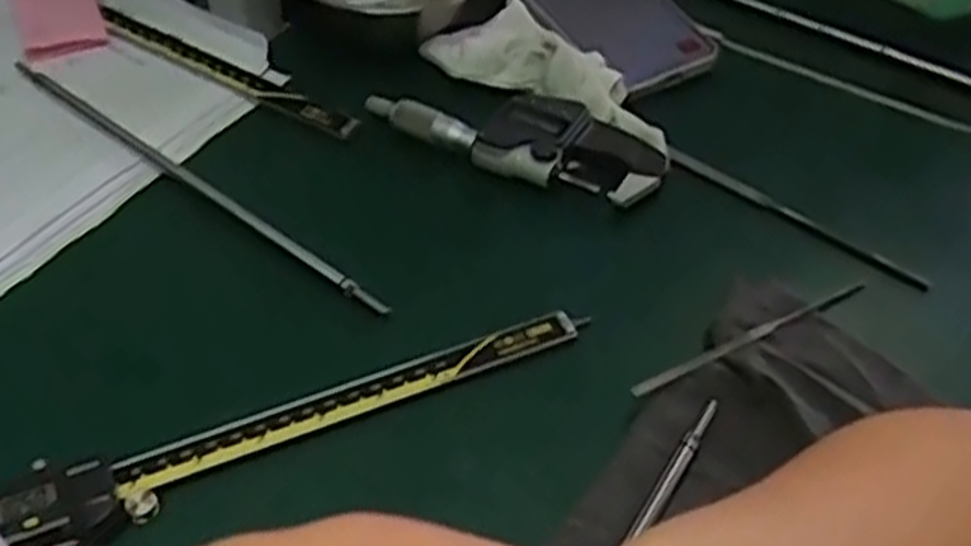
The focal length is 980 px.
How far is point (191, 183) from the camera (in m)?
0.49
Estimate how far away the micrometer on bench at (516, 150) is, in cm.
51.5
